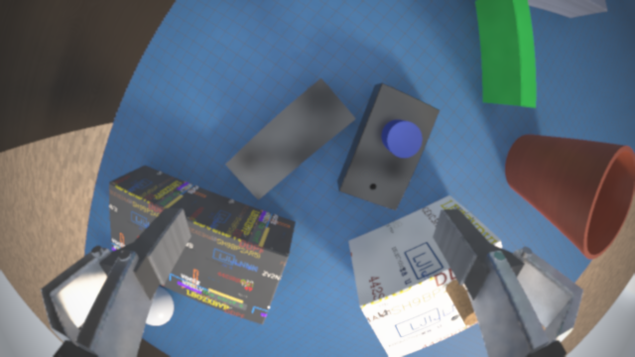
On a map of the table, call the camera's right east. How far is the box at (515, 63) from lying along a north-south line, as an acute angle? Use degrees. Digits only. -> 6
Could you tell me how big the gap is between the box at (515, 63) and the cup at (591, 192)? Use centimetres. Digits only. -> 3.0
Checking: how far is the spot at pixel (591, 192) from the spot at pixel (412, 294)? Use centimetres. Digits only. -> 10.9
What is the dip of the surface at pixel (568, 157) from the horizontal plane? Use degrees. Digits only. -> 83
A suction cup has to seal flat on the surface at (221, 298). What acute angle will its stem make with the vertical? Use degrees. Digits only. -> 0
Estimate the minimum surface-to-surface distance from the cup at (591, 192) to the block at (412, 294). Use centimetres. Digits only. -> 4.5
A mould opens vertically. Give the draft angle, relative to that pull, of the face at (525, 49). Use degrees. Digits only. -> 88
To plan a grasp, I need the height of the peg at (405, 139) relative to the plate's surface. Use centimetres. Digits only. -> 1.3
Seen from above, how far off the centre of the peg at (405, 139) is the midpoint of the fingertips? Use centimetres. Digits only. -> 5.6
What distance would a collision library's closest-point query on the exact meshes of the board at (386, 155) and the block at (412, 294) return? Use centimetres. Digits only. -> 1.8
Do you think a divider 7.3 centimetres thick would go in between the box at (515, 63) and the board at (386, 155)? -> Nope
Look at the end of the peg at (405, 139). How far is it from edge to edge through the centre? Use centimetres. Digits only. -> 1.9
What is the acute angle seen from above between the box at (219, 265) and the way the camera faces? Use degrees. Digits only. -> 73
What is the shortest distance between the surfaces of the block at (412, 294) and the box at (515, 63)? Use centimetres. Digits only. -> 7.1
